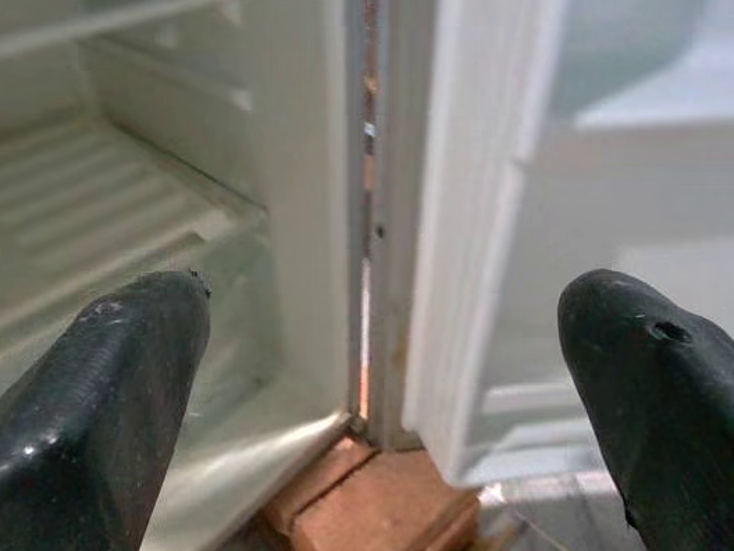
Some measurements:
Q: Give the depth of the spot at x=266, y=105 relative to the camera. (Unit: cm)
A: About 42.8 centimeters
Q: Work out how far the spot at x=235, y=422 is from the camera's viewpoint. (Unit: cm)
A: About 61.3 centimeters
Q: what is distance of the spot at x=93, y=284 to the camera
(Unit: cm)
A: About 40.8 centimeters
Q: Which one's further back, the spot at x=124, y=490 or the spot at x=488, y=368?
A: The spot at x=488, y=368
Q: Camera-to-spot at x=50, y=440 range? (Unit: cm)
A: About 5.6 centimeters
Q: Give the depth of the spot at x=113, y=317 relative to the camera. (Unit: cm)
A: About 7.3 centimeters
